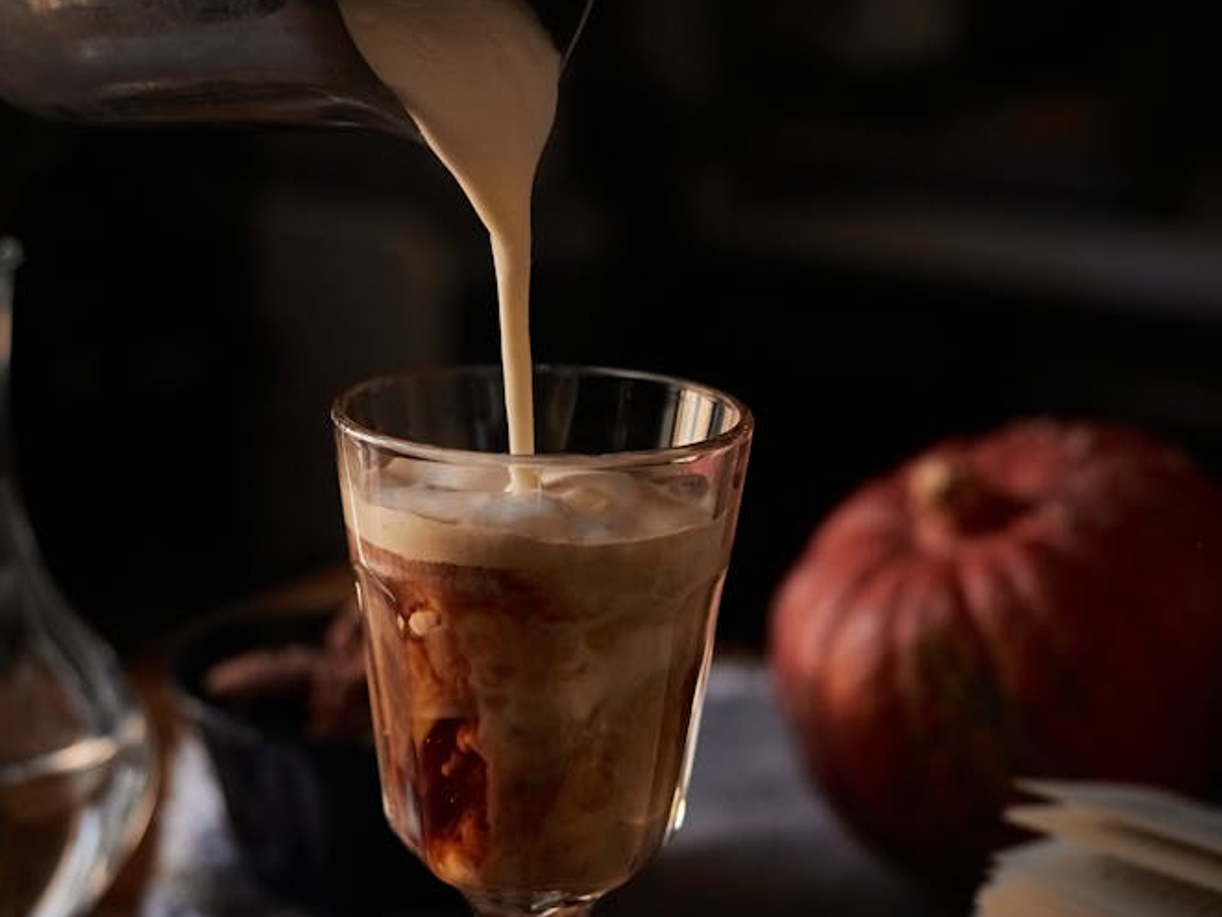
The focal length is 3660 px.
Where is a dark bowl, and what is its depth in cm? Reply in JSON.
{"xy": [293, 775], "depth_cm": 84.6}
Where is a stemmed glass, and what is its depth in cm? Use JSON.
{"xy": [533, 747], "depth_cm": 70.2}
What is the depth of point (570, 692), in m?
0.697
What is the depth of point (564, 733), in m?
0.700
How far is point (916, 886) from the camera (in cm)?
92.5
